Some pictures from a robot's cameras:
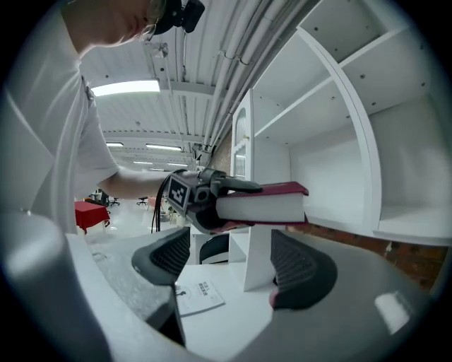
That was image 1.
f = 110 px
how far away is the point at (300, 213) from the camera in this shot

roughly 0.134 m

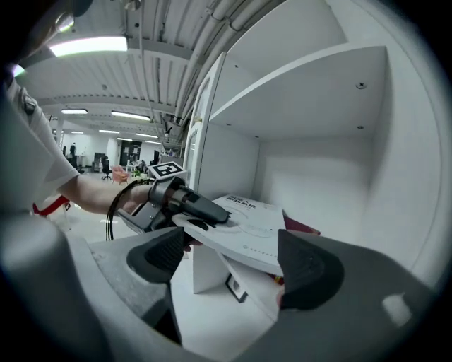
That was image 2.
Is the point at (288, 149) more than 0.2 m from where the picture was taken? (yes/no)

yes

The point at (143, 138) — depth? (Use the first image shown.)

roughly 2.962 m

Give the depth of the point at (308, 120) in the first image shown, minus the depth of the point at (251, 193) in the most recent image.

-0.161 m

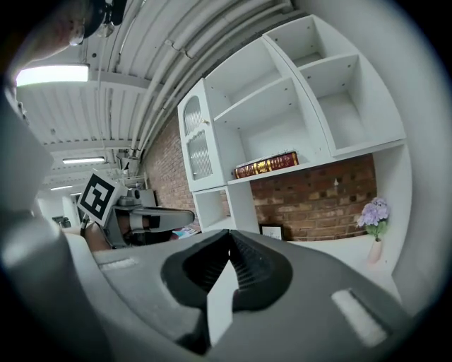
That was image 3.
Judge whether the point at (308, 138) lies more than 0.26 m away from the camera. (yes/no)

yes

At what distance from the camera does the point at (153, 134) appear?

roughly 1.974 m

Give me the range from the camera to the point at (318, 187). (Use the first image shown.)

roughly 0.388 m

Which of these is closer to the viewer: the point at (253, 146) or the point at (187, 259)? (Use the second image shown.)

the point at (253, 146)

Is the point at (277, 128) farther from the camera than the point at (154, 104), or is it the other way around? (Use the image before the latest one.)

the point at (154, 104)

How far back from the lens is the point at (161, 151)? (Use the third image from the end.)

roughly 4.240 m

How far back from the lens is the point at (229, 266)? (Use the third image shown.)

roughly 0.561 m

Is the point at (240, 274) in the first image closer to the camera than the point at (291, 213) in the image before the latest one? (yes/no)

no

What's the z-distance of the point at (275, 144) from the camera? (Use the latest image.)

roughly 0.560 m

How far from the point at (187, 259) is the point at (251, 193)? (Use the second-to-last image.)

roughly 0.675 m

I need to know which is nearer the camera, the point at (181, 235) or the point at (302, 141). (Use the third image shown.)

the point at (302, 141)

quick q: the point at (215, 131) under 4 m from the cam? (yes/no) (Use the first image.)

yes

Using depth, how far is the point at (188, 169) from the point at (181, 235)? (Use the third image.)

roughly 1.012 m

